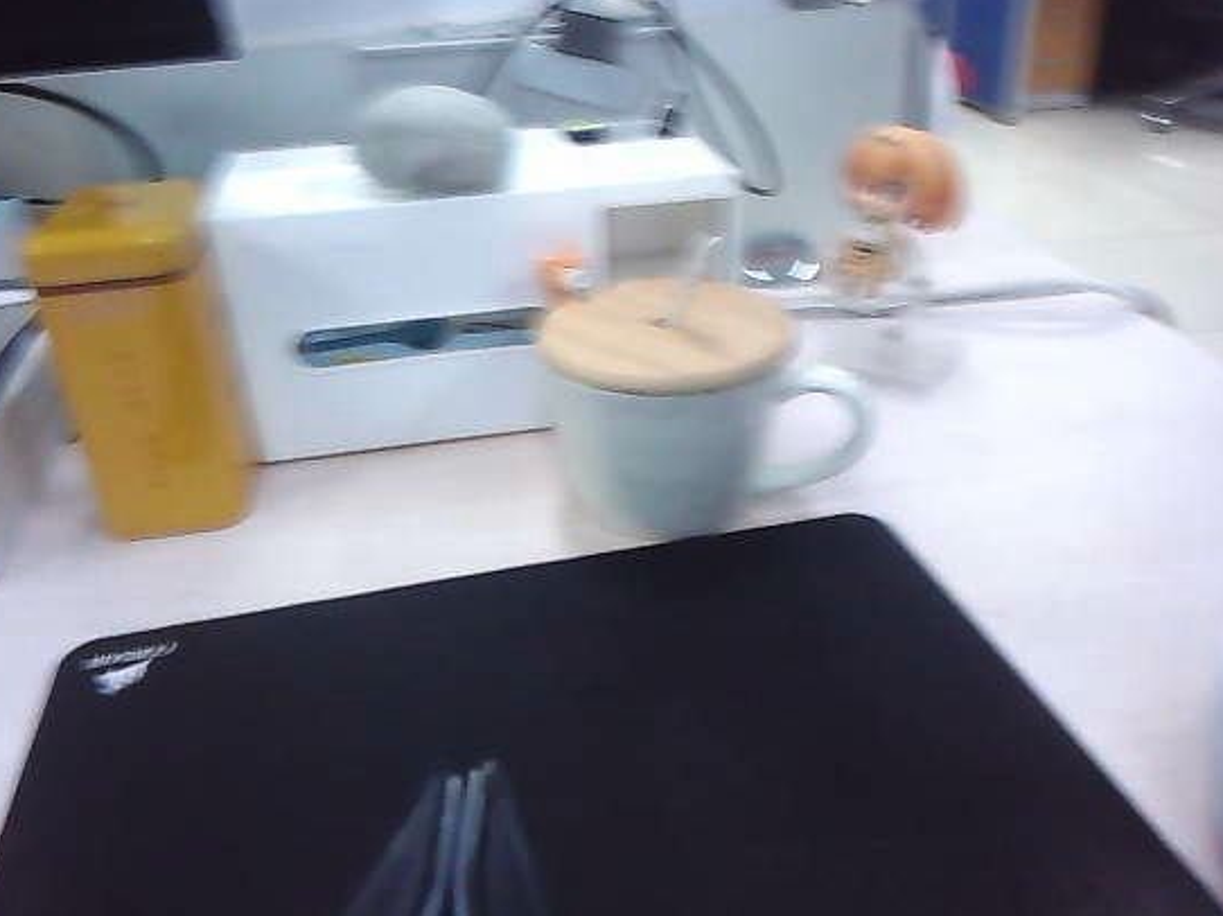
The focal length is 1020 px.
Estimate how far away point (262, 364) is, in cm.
46.4
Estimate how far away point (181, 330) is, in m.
0.409
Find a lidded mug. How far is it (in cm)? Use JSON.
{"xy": [675, 407], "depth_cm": 37.9}
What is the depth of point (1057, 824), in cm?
28.5
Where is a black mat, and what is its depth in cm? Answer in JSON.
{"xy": [572, 720], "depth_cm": 33.0}
